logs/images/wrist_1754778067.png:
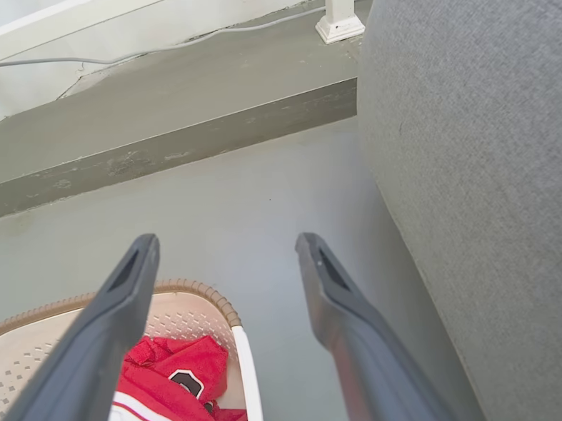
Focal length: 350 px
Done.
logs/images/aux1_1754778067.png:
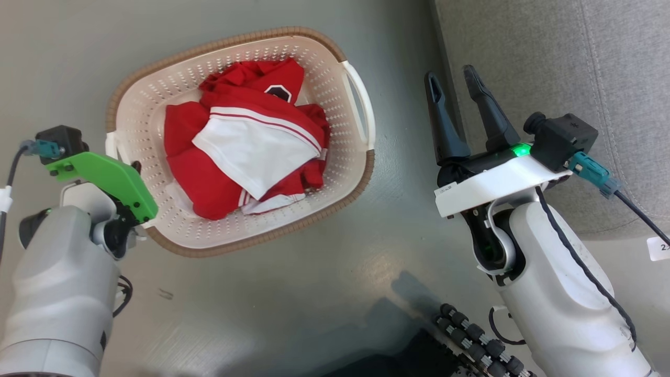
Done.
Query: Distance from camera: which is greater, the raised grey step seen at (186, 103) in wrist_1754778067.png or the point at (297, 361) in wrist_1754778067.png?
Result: the raised grey step seen at (186, 103) in wrist_1754778067.png
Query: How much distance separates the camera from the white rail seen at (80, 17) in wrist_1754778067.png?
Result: 49.6 cm
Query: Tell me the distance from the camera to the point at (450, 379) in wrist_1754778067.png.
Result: 35.3 cm
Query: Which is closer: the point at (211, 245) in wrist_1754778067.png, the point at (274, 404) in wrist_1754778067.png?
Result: the point at (274, 404) in wrist_1754778067.png
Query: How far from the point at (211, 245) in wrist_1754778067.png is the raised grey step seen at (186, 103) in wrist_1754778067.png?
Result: 26.5 cm
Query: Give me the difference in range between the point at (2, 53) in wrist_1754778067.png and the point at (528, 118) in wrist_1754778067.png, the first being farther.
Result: 32.4 cm
